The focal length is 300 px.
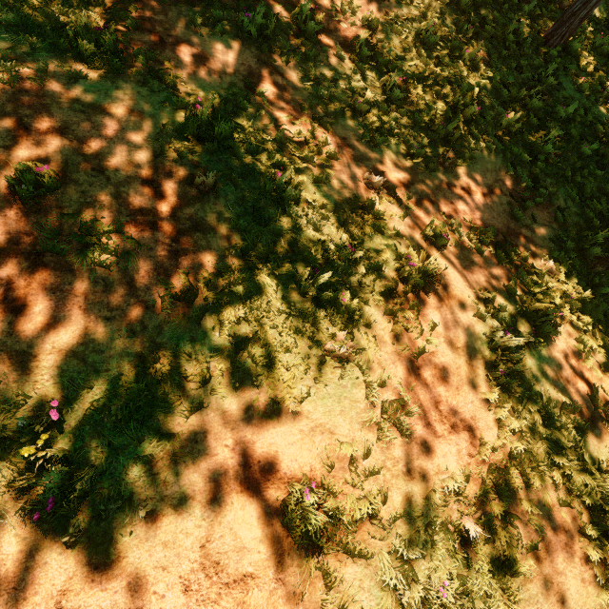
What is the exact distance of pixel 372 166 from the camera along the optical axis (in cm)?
586

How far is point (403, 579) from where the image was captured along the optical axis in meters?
3.23

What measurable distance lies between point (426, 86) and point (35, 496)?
974 centimetres

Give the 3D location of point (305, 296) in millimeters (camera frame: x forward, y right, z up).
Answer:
(4230, 20, 112)

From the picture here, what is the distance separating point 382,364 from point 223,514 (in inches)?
98.7

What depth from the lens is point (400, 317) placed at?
14.9 feet

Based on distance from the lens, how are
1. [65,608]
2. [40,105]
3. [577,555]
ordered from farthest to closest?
[40,105] > [577,555] > [65,608]

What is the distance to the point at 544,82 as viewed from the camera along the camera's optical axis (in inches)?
314

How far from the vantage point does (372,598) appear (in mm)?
3076

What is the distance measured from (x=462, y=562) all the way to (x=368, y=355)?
2529mm

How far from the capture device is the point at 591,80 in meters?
8.54

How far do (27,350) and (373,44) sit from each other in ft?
28.3

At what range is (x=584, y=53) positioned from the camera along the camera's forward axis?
8922mm

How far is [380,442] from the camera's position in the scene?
3723 millimetres

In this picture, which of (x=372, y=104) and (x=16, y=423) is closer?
(x=16, y=423)

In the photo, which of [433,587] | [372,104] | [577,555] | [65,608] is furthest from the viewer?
[372,104]

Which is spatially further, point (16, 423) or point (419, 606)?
point (419, 606)

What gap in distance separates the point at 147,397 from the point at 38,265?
77.1 inches

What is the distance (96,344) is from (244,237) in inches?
86.4

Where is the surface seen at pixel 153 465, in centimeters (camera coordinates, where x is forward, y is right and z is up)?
(297, -147, -157)

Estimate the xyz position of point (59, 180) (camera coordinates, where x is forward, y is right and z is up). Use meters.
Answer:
(3.83, -3.08, 1.56)

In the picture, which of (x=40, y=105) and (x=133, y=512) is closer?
(x=133, y=512)

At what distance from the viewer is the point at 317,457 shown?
345 centimetres
